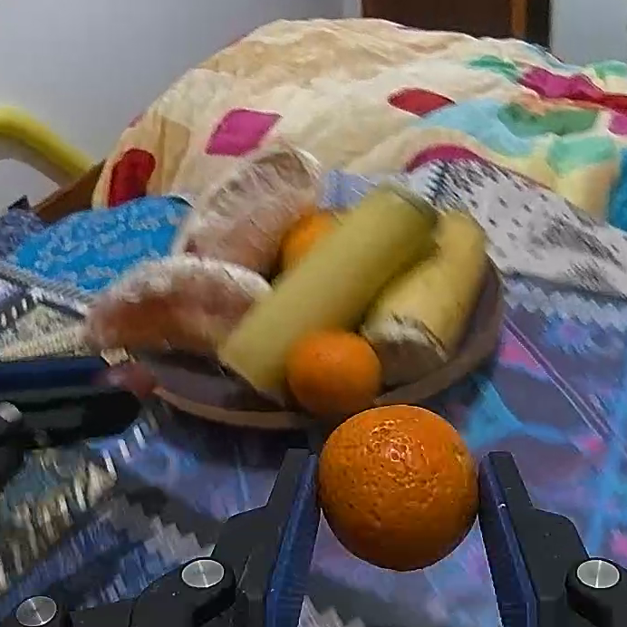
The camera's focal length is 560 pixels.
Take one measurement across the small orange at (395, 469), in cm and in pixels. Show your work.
True span: about 3.5 cm
Opposite edges: (390, 406), (404, 569)
Apparent span = sqrt((404 - 390)^2 + (569 - 406)^2) = 164 px
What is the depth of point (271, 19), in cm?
203.6
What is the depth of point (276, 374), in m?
0.21
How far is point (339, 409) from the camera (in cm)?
19.8
